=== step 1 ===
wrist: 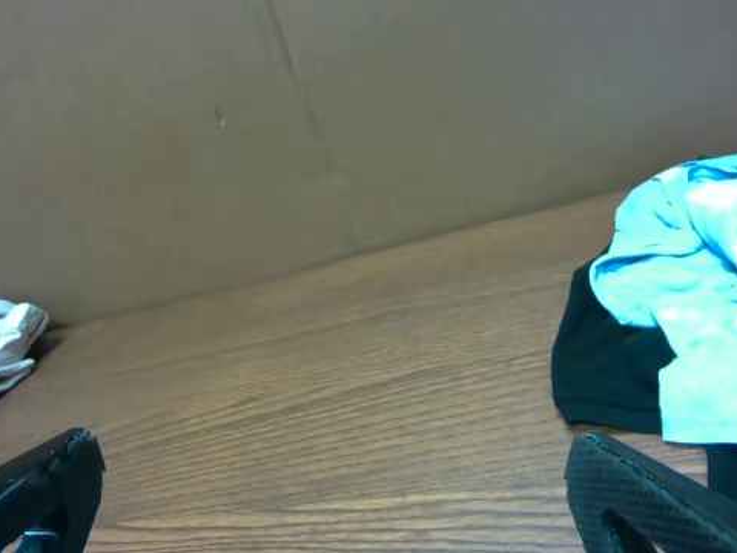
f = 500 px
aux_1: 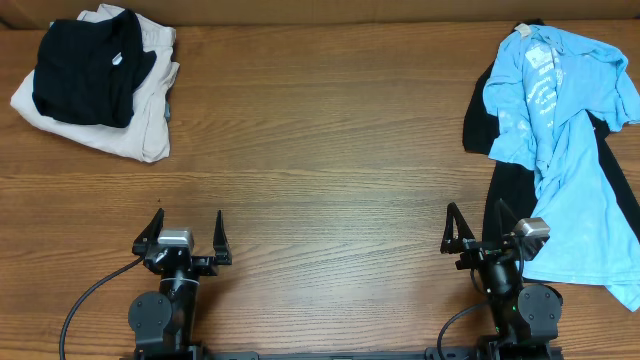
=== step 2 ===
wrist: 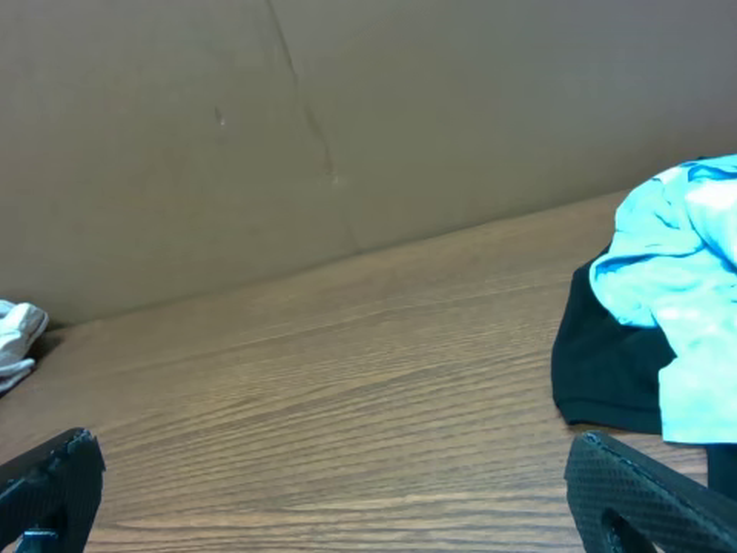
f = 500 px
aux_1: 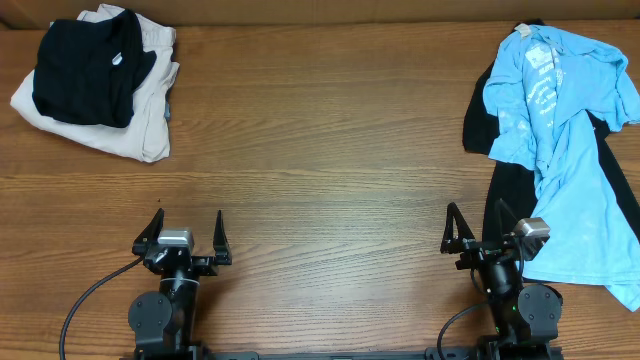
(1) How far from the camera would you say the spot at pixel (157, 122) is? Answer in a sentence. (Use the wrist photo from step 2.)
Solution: From the lens, the spot at pixel (157, 122) is about 56.7 cm away.
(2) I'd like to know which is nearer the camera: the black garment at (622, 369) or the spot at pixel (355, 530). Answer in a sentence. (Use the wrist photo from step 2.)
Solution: Of the black garment at (622, 369) and the spot at pixel (355, 530), the shallower in depth is the spot at pixel (355, 530).
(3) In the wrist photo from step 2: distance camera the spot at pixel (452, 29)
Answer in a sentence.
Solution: The camera is separated from the spot at pixel (452, 29) by 50.6 cm.
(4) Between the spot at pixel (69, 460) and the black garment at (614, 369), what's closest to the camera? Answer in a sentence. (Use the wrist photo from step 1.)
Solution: Looking at the spot at pixel (69, 460) and the black garment at (614, 369), what sits nearer the lens is the spot at pixel (69, 460).
